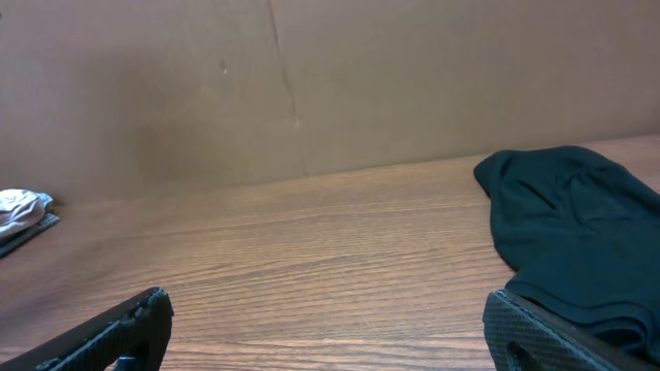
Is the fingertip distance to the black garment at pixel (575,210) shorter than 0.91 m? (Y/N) Y.
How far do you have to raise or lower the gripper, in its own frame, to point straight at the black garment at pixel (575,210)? 0.116 m down.
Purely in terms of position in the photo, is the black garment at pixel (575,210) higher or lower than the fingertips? Higher.
